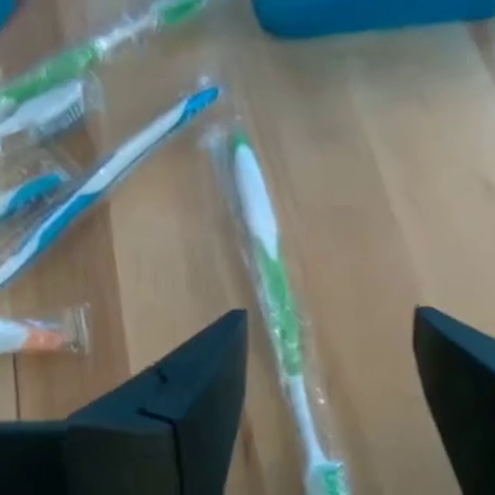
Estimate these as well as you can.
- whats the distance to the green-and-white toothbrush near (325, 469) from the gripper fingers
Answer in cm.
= 9.5
